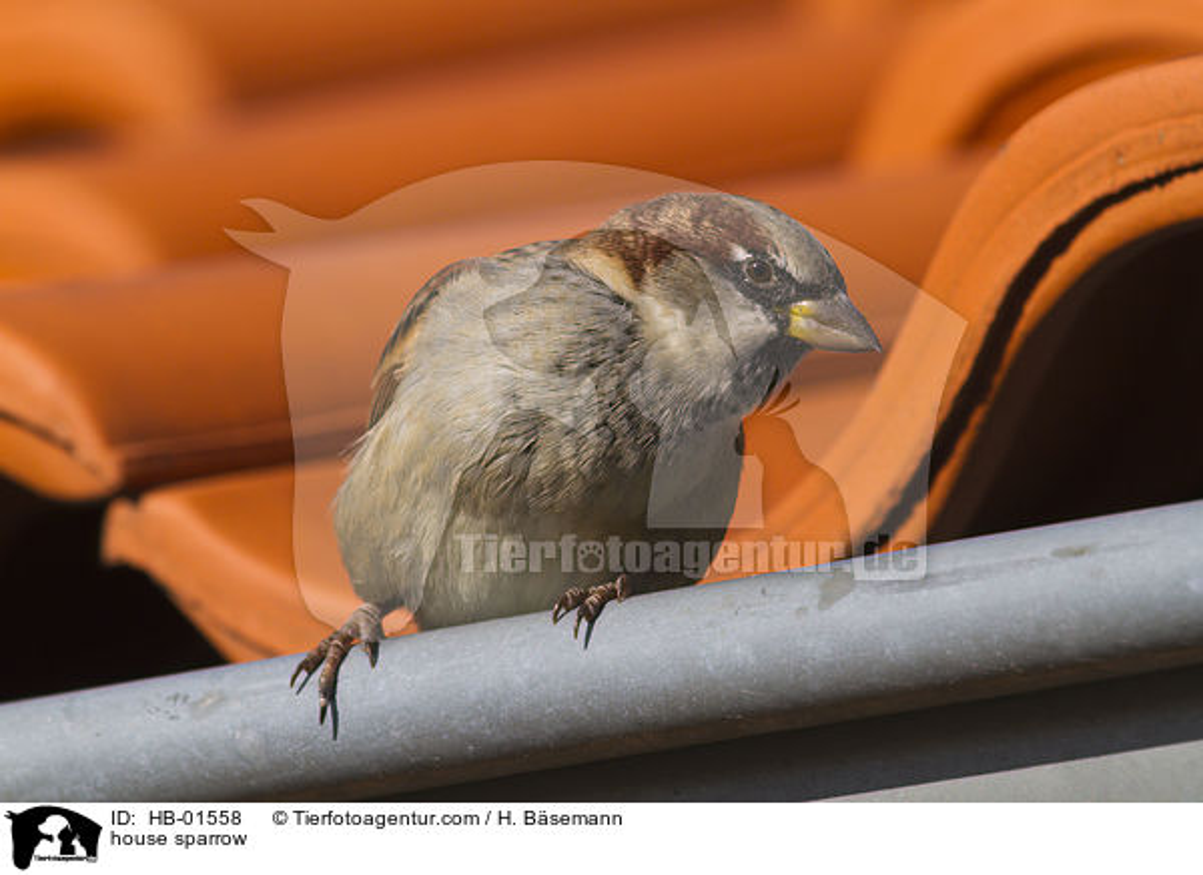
distance from camera to the house sparrow?
Answer:
29.9 centimeters
Across, is the house sparrow bigger than 3 centimeters? (Y/N)
Answer:
Y
